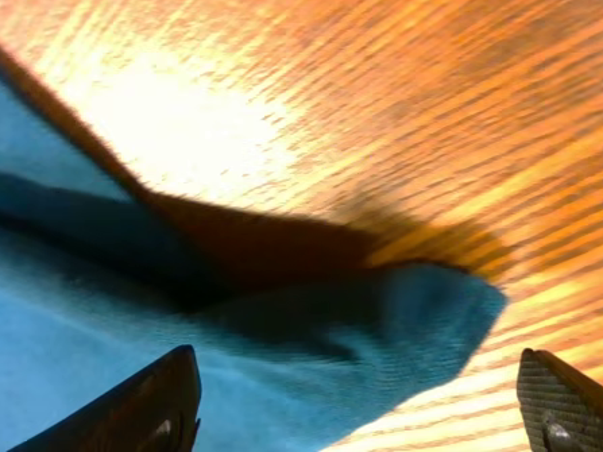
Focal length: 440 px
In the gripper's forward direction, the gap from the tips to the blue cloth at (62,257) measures 5.0 centimeters.
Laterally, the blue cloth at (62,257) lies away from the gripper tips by 10.0 centimeters left.
